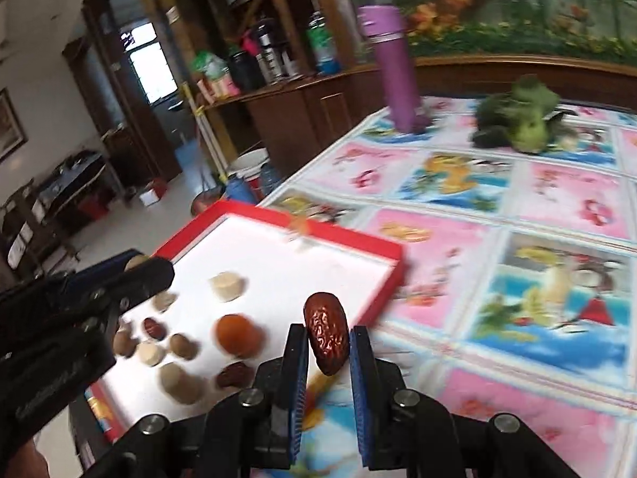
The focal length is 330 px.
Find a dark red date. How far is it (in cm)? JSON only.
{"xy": [324, 315], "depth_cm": 11.3}
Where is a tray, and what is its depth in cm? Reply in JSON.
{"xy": [250, 240], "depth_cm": 35.2}
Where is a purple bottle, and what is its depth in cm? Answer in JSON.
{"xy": [383, 25], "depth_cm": 39.3}
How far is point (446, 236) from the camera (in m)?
0.29
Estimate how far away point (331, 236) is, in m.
0.30
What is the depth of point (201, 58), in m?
1.56
